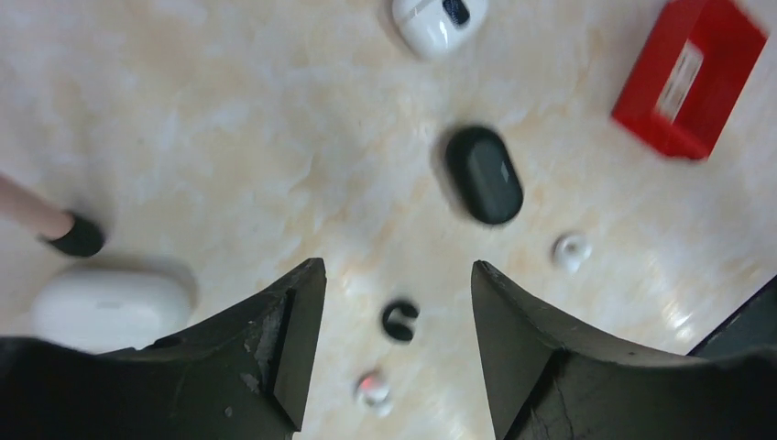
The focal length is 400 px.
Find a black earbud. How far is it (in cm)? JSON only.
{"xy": [398, 324], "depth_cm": 25.4}
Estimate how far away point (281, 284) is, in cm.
11.5
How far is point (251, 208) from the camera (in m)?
0.225
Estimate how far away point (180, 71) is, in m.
0.205
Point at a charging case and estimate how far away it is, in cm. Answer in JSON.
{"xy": [438, 23], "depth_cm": 21.6}
